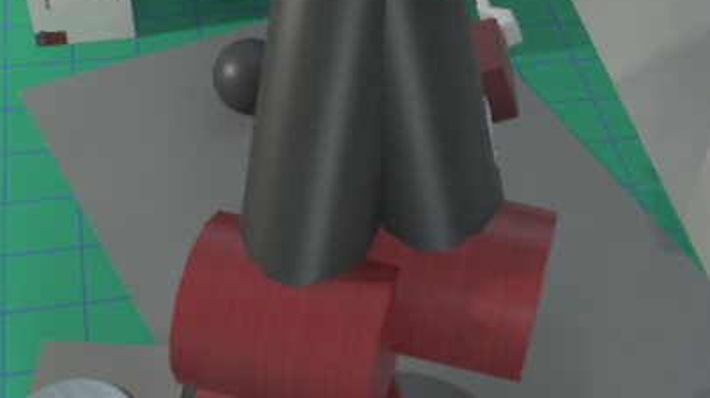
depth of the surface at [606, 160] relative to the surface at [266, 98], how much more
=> 31.8 cm
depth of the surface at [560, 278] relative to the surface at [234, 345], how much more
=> 22.3 cm
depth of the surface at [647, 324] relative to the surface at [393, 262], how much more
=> 18.8 cm
